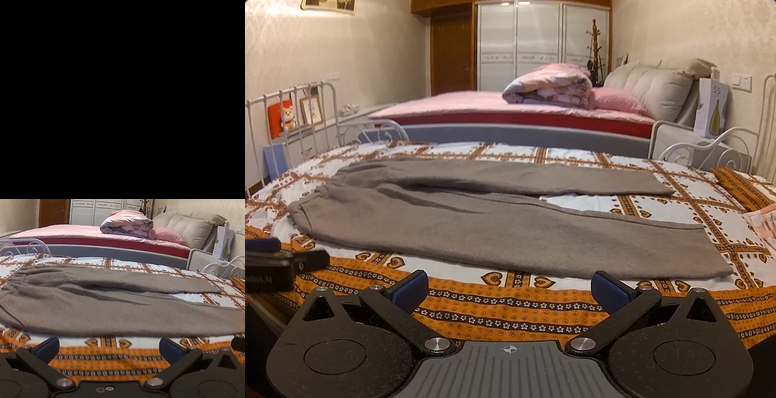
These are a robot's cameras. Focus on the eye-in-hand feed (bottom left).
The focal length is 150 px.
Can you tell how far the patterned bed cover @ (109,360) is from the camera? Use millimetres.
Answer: 250 millimetres
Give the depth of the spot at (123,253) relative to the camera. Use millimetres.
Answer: 1339 millimetres
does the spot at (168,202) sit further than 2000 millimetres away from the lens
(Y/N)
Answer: Y
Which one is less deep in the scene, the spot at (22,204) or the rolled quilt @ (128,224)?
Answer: The rolled quilt @ (128,224)
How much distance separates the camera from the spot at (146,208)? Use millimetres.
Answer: 3508 millimetres
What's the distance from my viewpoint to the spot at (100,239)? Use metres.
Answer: 1.316 metres
